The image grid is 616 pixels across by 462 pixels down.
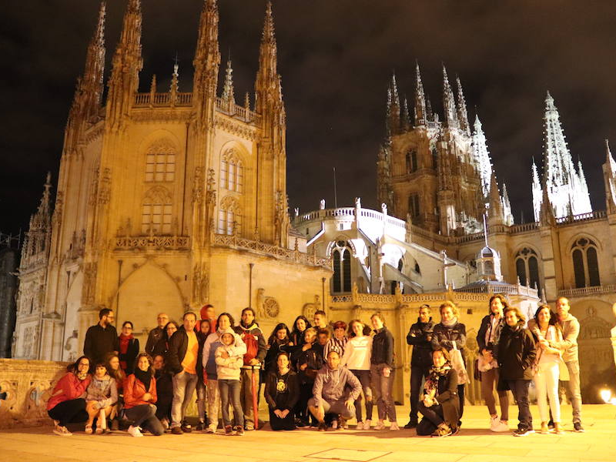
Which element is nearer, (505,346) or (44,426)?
(505,346)

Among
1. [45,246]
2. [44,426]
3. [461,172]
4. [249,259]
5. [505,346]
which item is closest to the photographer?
[505,346]

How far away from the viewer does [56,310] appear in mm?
25005

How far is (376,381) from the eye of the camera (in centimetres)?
971

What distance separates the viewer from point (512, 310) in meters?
8.27

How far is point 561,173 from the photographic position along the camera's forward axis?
68.3m

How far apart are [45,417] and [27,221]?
37.8 metres

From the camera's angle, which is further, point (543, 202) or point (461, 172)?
point (461, 172)

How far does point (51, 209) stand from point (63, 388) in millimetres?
36602

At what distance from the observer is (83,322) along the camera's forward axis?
21.5m

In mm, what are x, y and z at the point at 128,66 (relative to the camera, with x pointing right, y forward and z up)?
(-8113, 25105, 7452)

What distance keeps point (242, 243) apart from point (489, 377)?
15.8 meters

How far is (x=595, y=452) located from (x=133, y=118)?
2339 centimetres

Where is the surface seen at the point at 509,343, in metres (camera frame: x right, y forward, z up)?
(2.98, 8.13, -1.66)

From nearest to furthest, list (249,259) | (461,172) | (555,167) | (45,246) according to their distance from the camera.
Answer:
(249,259) → (45,246) → (461,172) → (555,167)

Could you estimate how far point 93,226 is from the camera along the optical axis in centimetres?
2268

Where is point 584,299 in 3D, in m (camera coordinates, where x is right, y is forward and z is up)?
(20.38, 40.34, -5.02)

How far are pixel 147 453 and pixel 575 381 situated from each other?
618cm

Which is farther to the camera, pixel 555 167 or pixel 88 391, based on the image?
pixel 555 167

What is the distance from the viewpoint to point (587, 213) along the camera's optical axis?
4229 centimetres

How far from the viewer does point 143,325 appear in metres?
21.8

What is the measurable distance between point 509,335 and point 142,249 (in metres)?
17.3

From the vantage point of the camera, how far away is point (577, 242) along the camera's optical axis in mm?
42613
